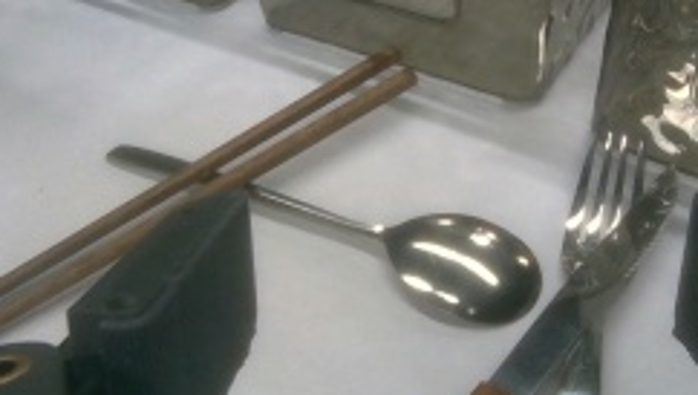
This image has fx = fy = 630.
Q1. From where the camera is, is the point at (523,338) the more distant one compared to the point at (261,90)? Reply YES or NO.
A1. NO

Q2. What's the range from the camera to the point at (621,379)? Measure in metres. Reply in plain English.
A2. Measured from the camera, the point at (621,379) is 0.173m away.

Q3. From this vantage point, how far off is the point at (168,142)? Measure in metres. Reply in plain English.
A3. The distance between the lens and the point at (168,142) is 0.274m.

